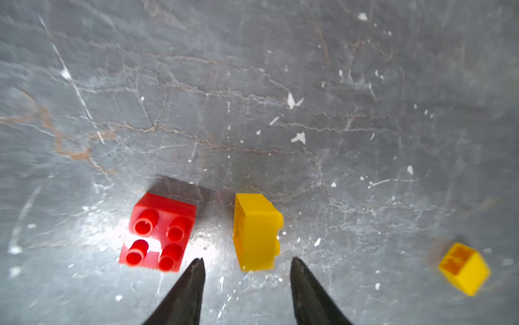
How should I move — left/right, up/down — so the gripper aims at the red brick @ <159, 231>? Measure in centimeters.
4.9 left and 1.4 up
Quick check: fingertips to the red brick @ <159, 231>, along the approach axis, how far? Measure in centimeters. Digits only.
0.9
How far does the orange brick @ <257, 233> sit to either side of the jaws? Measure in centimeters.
0.3 right
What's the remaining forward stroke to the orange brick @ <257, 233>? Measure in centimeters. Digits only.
0.7
